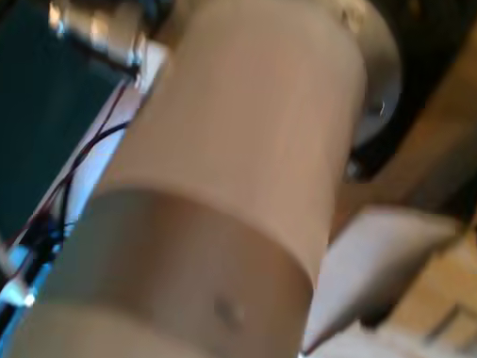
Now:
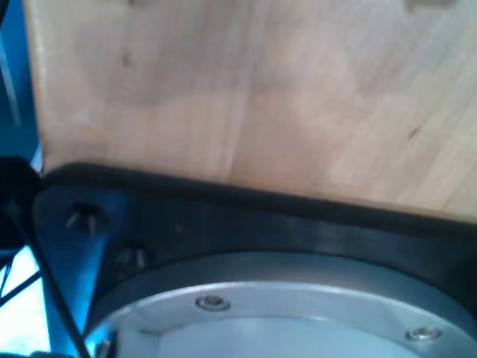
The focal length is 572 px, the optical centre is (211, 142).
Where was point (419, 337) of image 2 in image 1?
[356, 23]
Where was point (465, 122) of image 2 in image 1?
out of view
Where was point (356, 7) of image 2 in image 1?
out of view
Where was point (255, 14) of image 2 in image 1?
out of view
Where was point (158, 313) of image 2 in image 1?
out of view
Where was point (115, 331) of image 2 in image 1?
out of view
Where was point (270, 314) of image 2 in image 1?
out of view
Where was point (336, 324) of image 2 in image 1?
[303, 0]
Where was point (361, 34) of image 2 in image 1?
out of view
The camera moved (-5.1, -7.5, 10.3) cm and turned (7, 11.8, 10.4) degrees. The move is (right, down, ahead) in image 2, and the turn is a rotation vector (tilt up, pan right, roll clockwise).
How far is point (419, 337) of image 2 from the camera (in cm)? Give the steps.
In image 1: (356, 23)
Lens distortion: small
With the camera's turn undone = (356, 23) rotated by (-7, -11.8, -10.4) degrees = (218, 84)
Parallax in y = 84 - 337 = -253 px
Pixels from centre = 84 - 142 = -58 px
Depth = (focal length * move down - pixels from centre * move ahead) / parallax = (572 * (-7.5) - (-58) * 10.3) / (-253) = (-4290 - (-597.4)) / (-253) = -3692.6 / (-253) = 14.6 cm
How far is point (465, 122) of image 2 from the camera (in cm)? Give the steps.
In image 1: out of view, so can't triangulate
Depth: about 11.2 cm
